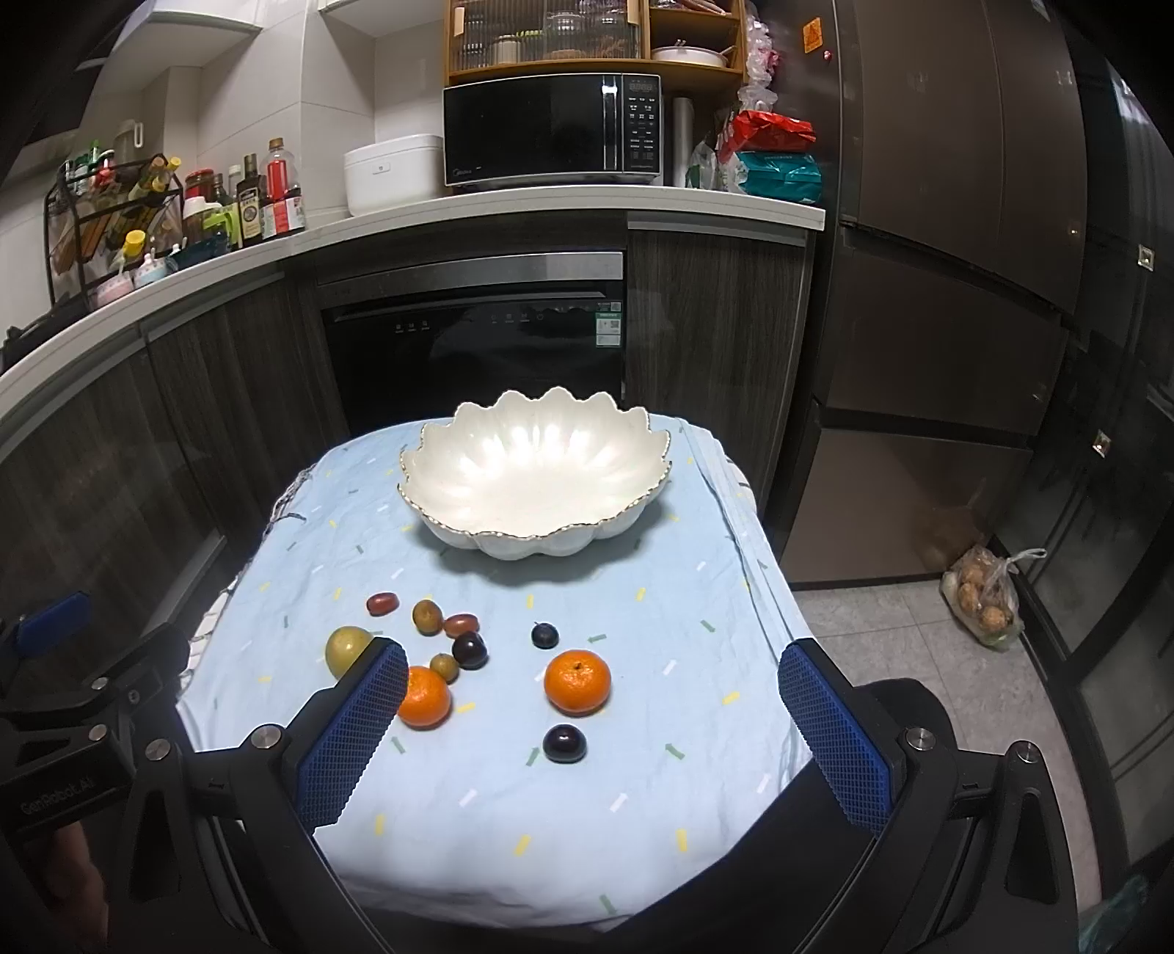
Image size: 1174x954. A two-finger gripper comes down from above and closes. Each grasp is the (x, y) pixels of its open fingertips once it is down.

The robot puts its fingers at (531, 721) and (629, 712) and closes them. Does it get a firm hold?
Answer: No

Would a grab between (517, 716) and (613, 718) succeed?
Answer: No

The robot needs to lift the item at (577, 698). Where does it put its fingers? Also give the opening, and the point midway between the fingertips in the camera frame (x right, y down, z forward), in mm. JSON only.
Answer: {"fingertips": [[531, 691], [624, 684]], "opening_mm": 67, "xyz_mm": [-12, 130, 303]}

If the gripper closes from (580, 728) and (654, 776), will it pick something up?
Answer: No

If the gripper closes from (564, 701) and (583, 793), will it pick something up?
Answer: No

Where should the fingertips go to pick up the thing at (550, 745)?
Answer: [[529, 752], [602, 740]]

